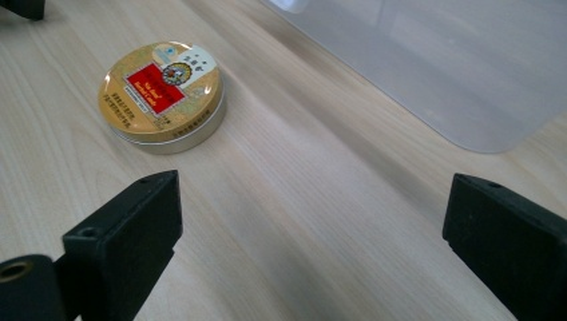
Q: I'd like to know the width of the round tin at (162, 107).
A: around 0.067 meters
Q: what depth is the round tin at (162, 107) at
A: around 0.160 meters
